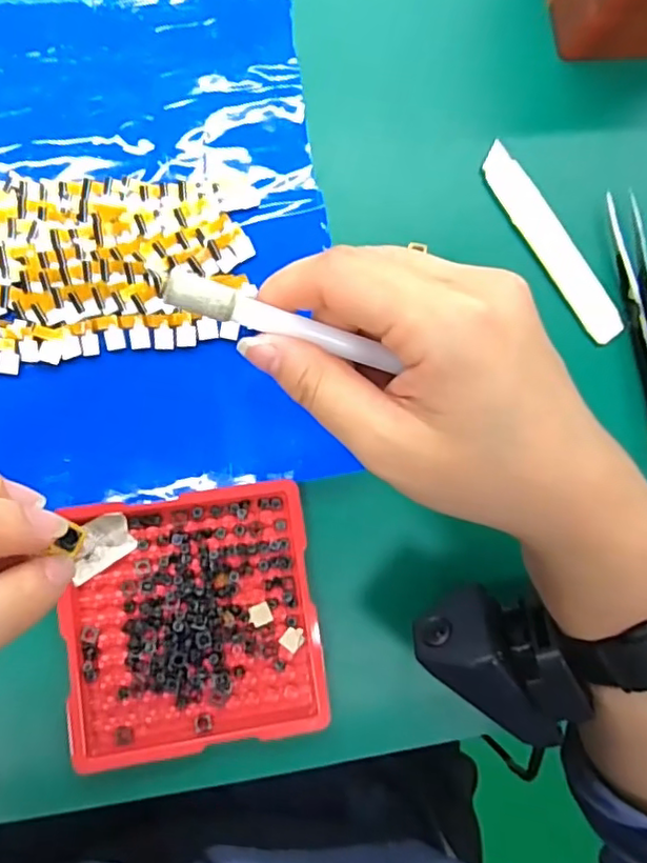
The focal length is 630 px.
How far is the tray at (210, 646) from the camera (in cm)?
25.7
